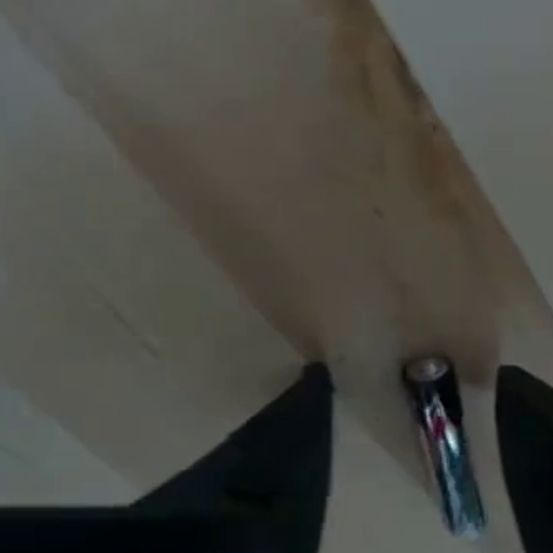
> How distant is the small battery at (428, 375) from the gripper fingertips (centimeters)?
Approximately 0.5 cm.
